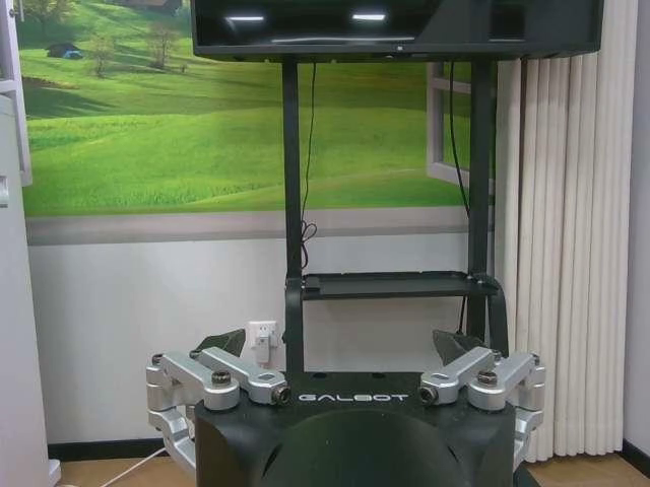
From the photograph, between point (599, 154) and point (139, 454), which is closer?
point (599, 154)

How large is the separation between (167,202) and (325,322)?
60.1cm

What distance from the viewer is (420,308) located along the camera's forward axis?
4.136ft

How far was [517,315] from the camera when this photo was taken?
1.122 m

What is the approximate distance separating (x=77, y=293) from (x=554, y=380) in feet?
4.660

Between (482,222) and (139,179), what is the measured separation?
38.80 inches

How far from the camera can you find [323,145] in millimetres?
1180

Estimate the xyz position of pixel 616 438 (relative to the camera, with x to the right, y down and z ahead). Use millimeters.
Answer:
(893, 580, 1185)

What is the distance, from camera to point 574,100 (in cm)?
107.2

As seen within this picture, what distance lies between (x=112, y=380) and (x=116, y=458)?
0.247 meters

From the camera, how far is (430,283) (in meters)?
1.035

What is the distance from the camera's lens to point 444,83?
3.878ft

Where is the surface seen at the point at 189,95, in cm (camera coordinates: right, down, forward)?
(-37.6, -43.4, 113.8)

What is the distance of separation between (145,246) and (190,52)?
57.4cm

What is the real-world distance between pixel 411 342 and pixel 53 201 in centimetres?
116.4

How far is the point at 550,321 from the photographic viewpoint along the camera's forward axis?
1.131 m

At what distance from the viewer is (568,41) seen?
0.932m

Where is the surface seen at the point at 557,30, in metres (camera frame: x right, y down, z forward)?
(0.560, -0.510, 0.929)

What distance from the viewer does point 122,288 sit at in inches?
46.90

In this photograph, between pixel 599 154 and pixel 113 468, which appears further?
pixel 113 468
